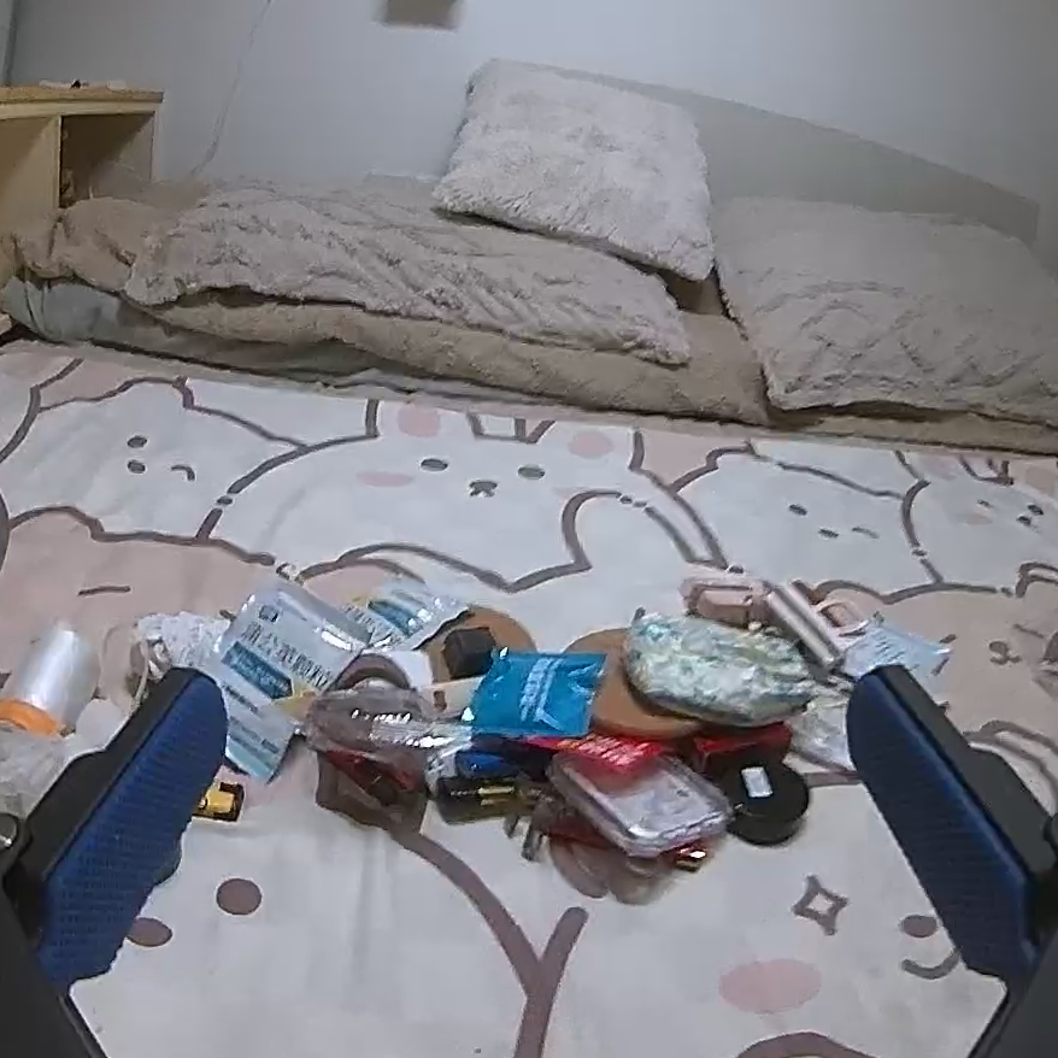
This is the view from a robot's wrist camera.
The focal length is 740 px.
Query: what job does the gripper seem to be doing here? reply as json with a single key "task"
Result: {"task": "picking up or sorting small items from a pile on a bed"}
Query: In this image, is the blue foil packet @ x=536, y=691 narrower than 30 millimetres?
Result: no
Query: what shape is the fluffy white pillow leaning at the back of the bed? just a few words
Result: roughly square
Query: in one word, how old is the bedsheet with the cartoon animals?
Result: unknown
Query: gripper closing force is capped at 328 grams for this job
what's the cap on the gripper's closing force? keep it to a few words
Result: 328 grams
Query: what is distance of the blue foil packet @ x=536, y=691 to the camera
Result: Relative to the camera, the blue foil packet @ x=536, y=691 sits at a depth of 367 millimetres.
